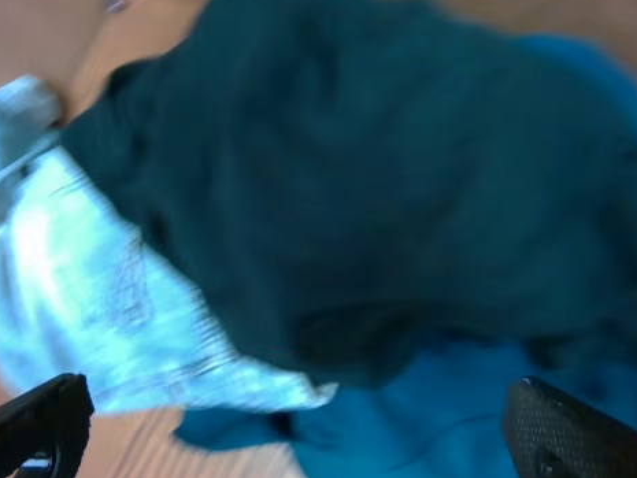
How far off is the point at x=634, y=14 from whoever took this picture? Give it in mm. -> 273 mm
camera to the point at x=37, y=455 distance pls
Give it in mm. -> 76 mm
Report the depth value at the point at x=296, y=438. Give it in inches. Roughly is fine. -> 10 in
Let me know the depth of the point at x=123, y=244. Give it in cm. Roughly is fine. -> 30 cm
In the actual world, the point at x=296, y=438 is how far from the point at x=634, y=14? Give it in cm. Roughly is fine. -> 32 cm
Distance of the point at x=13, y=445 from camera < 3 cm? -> No
